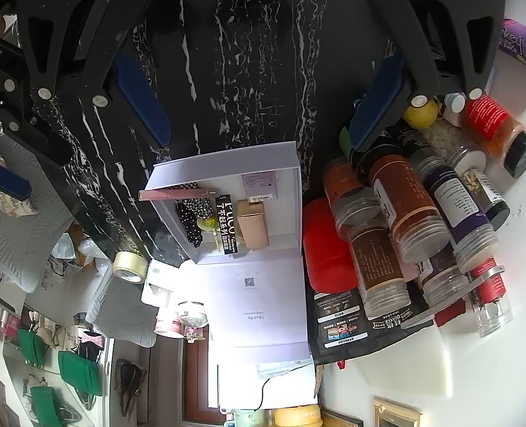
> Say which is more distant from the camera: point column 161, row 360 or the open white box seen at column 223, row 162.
point column 161, row 360
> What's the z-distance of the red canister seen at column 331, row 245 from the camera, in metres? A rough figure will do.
0.33 m
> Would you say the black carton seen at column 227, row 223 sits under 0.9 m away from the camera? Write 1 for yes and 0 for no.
1
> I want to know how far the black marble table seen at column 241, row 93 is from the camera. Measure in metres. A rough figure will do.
0.26 m
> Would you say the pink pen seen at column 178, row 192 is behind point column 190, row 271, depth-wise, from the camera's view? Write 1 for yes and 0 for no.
0
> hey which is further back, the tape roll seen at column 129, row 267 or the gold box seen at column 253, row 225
the tape roll
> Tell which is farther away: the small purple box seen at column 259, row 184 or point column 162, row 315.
point column 162, row 315
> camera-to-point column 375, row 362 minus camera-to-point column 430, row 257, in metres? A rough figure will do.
0.25 m
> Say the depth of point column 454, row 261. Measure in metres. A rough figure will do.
0.18 m
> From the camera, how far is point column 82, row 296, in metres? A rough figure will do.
1.62 m
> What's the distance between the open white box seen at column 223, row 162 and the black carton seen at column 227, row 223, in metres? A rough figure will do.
0.12 m
